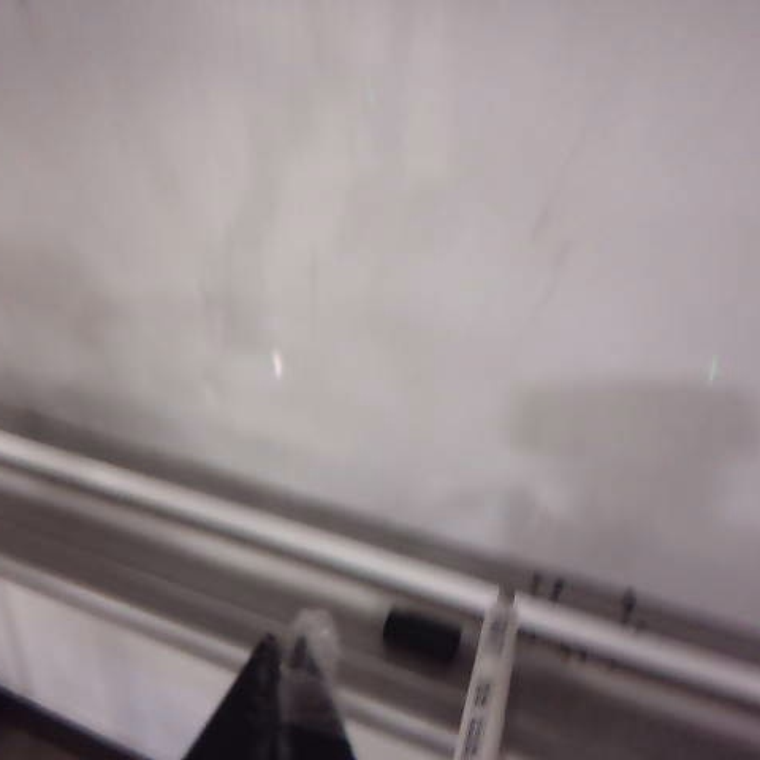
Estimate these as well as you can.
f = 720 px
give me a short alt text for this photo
blurry close-up of a pale board and its ledge with a gripper reaching in.

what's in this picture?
a blurry, tilted view of a pale, smudged board with a metal-looking ledge below it, a small dark object, a thin white strip with dark printing, and the dark tip of a gripper.

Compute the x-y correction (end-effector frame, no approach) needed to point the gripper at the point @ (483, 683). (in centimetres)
6.6 cm right / 18.6 cm down

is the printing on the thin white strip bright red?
no, it's dark

